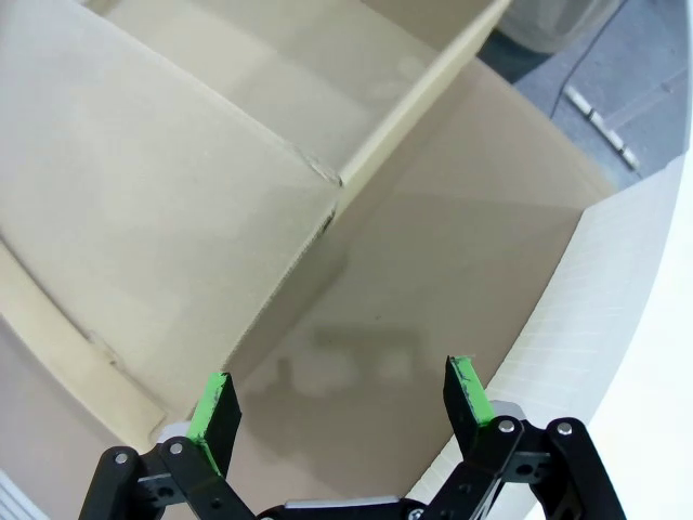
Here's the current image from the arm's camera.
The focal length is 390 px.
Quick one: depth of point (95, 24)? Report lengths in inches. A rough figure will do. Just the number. 7
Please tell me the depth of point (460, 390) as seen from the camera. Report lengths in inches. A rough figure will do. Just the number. 5
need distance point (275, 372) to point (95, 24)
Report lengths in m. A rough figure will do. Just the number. 0.26
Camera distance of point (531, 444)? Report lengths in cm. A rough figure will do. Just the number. 9
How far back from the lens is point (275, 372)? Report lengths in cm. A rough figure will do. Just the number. 27
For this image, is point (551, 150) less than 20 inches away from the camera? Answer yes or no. yes
